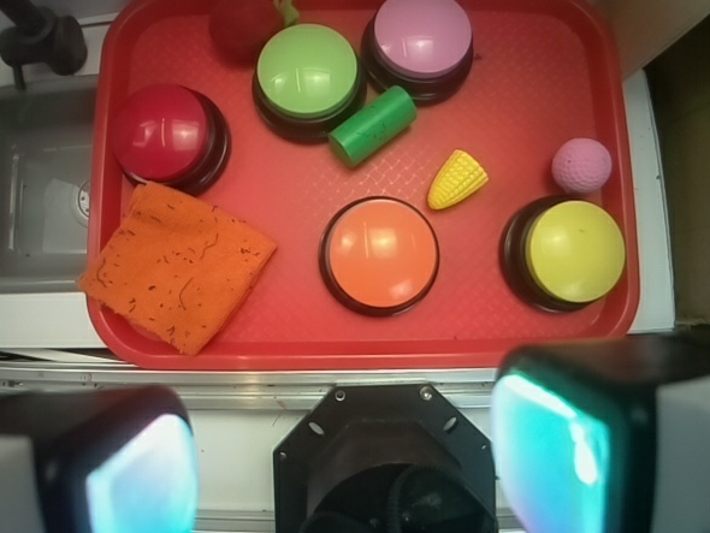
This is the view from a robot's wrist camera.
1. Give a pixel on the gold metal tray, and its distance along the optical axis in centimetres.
not in the image
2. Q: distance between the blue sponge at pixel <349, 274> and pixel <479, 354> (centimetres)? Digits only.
not in this picture
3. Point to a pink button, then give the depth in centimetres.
<424, 33>, 27.8 centimeters
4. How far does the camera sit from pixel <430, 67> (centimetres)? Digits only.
28.0
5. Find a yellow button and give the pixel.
<572, 252>
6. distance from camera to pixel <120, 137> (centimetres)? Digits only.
28.5
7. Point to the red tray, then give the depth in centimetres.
<284, 336>, 30.6 centimeters
